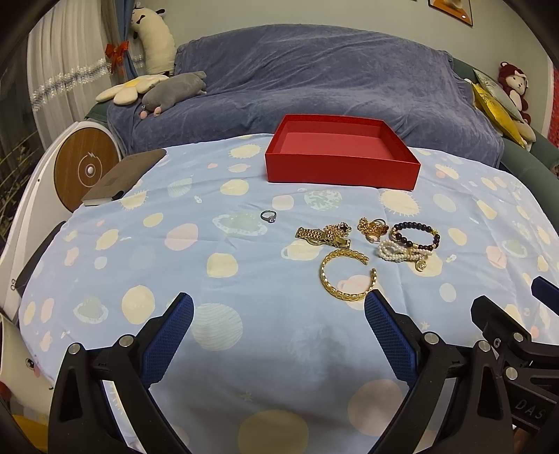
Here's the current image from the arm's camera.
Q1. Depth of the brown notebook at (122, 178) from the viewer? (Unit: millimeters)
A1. 375 millimetres

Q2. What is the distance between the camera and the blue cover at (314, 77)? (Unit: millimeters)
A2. 967 millimetres

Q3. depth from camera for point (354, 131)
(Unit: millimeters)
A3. 457 millimetres

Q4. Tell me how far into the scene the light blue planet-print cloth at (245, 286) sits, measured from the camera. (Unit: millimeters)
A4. 204 millimetres

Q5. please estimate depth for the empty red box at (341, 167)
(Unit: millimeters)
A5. 296 millimetres

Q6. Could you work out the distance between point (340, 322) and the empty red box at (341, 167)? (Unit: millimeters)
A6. 217 millimetres

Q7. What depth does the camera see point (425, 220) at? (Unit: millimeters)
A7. 255 millimetres

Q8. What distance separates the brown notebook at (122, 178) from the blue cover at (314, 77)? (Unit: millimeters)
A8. 1101 millimetres

